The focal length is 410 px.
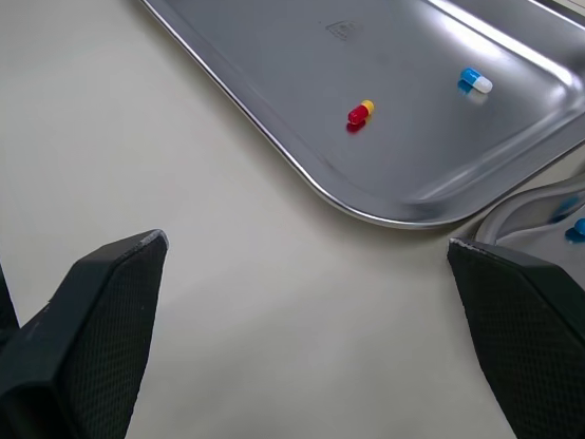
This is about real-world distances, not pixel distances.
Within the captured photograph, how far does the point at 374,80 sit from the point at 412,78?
23 millimetres

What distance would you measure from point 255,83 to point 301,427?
0.587ft

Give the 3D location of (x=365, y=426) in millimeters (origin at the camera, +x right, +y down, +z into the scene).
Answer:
(24, 69, 136)

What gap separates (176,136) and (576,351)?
0.630 feet

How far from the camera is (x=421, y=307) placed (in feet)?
0.527

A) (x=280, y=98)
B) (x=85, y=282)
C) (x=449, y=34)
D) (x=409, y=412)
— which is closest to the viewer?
(x=85, y=282)

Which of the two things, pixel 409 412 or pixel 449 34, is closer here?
pixel 409 412

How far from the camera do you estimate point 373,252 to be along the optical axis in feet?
0.572

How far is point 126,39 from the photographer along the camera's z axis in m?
0.261

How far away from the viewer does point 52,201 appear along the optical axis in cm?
18.7

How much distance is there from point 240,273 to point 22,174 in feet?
0.402

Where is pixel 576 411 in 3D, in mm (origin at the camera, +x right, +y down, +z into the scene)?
(42, 28, 62)

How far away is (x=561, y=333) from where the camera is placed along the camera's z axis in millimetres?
65

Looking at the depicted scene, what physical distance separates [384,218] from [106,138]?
0.149 meters

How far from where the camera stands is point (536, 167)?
0.172 m

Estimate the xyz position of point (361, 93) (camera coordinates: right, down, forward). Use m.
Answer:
(0.039, -0.071, 0.233)

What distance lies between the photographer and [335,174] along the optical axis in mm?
168

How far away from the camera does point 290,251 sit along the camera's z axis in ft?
0.572

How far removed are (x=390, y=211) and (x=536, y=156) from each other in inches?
2.88

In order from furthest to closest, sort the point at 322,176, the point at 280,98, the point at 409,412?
the point at 280,98 → the point at 322,176 → the point at 409,412

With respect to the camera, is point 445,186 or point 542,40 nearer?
point 445,186

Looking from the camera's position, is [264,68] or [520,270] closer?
[520,270]

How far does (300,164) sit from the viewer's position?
16.9 centimetres
